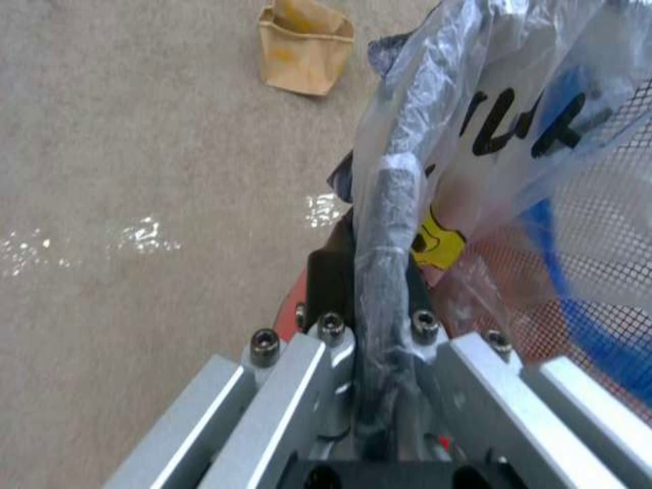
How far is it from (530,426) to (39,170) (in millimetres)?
598

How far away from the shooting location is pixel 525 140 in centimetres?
15.3

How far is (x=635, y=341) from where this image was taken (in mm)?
189

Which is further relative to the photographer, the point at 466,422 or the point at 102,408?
the point at 102,408

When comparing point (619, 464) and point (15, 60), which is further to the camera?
point (15, 60)

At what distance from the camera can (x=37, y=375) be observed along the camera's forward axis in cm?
38.1

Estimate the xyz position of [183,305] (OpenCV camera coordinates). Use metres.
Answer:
(-0.186, 0.062, 0.435)

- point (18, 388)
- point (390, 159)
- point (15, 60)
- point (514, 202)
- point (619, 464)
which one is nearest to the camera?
point (619, 464)

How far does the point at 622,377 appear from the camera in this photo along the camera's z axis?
19.2 centimetres

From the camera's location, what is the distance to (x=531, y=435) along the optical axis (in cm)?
6.3

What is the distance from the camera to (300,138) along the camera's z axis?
567 millimetres

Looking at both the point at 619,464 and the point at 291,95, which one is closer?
the point at 619,464

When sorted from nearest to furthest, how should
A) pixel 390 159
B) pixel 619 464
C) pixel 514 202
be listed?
1. pixel 619 464
2. pixel 390 159
3. pixel 514 202

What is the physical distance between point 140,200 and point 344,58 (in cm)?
36.5

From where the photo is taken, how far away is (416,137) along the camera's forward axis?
10.6cm

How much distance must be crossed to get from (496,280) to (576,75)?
0.118 m

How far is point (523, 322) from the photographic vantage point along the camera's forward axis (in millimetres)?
229

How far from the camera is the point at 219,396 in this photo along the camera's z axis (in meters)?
0.078

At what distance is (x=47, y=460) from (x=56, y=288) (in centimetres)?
15.1

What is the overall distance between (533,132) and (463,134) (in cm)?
3.5

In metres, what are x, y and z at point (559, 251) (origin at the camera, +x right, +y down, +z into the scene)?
(0.146, 0.004, 0.205)

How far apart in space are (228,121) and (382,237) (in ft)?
1.633

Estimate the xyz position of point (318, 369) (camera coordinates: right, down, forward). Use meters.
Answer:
(-0.002, 0.024, 0.083)
